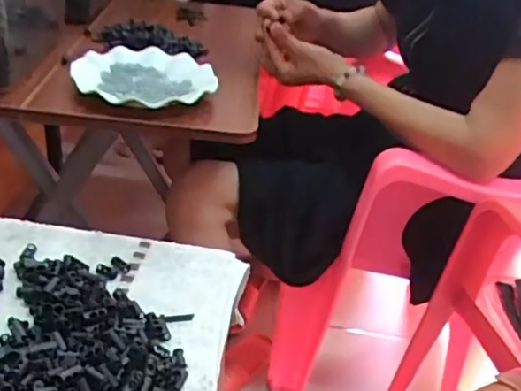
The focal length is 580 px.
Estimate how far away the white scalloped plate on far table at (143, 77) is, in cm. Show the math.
Edges: (69, 74), (217, 78)
Real span ~ 19.6 cm
Apparent span = sqrt((217 - 69)**2 + (78 - 74)**2) = 148 px
Depth = focal length * real span / apparent span = 580 * 19.6 / 148 = 76.8 cm
